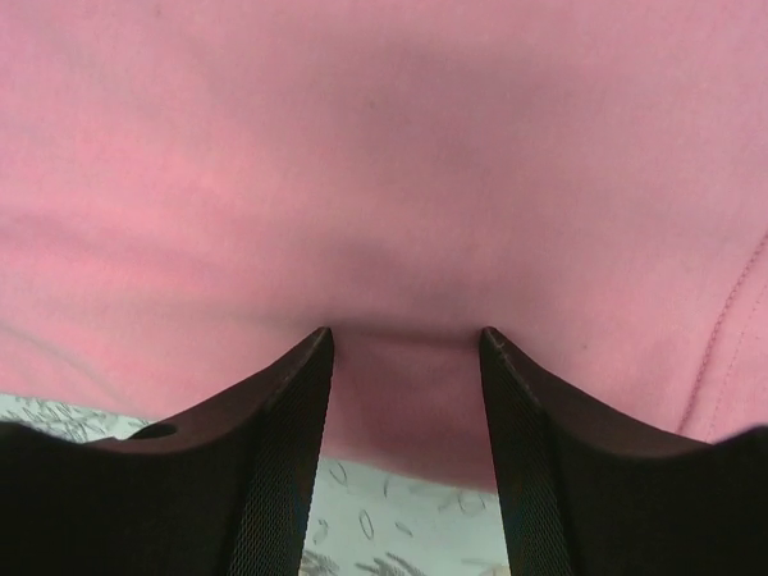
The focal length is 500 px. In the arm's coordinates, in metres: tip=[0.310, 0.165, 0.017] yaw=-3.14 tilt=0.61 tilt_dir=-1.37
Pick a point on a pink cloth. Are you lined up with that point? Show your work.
Pink cloth: pixel (405, 156)
Spot straight below the gripper: (408, 332)
Error right in the image ~ 0.000 m
Error up in the image ~ 0.052 m
Image right, in the arm's axes = (cos(yaw), sin(yaw)) = (cos(-3.14), sin(-3.14)) = (-1.000, -0.002)
Image up, in the arm's axes = (-sin(yaw), cos(yaw)) = (0.002, -1.000)
Move = error right * image right + error up * image up = 0.000 * (-1.000, -0.002) + 0.052 * (0.002, -1.000) = (0.000, -0.052) m
Goal = tip + move = (0.310, 0.165) + (0.000, -0.052) = (0.310, 0.113) m
Length of the move = sqrt(0.000**2 + (-0.052)**2) = 0.052 m
Lined up (within 0.02 m)? 0.052 >= 0.02, so no
